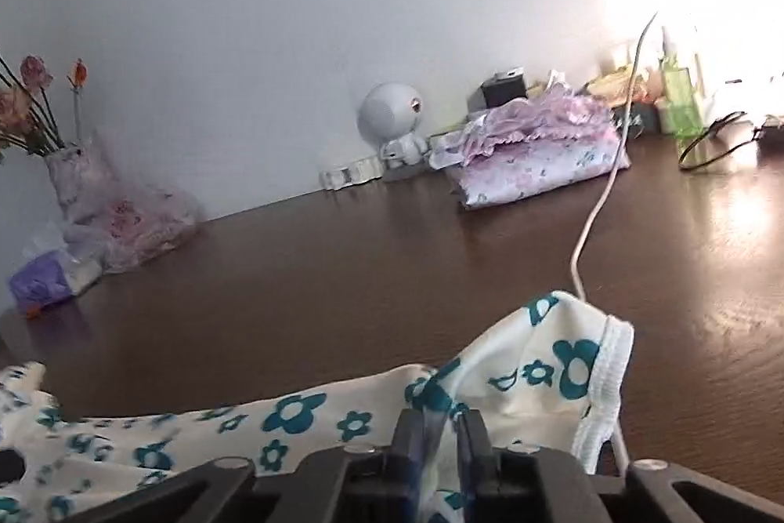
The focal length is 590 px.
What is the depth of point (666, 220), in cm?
39.0
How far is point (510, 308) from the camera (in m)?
0.34
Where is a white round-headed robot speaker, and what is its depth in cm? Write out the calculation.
Position in the image: (390, 112)
Endpoints: (387, 83), (397, 167)
Size in the image = √((397 − 387)² + (167 − 83)²) = 85 px
Actual size ≈ 11.6 cm
Distance from the camera = focal length × actual size ÷ size in the image = 590 × 11.6 ÷ 85 = 80.5 cm
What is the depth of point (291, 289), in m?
0.49
